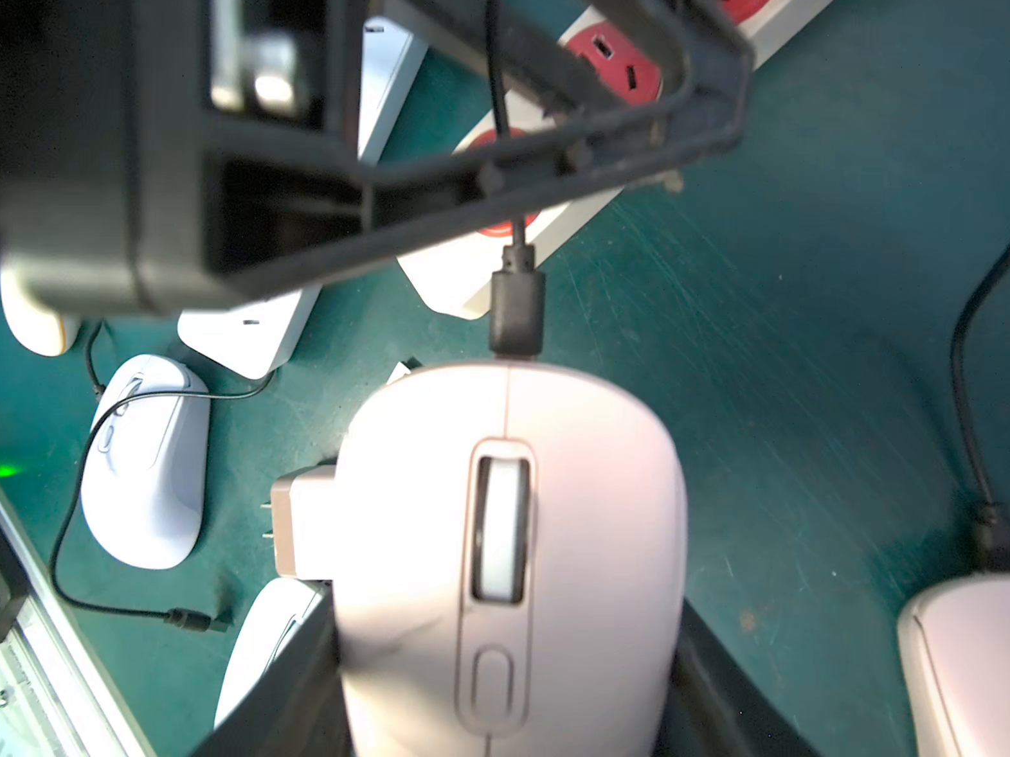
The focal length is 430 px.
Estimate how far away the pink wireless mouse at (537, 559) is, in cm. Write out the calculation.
True span: about 5.7 cm
Edges: (337, 559), (685, 559)
Span in the image = 685 - 337 = 348 px
Distance = focal length * true span / span in the image = 430 * 5.7 / 348 = 7.0 cm
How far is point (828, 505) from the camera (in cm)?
14.7
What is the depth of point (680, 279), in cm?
16.3
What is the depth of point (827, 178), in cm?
14.8
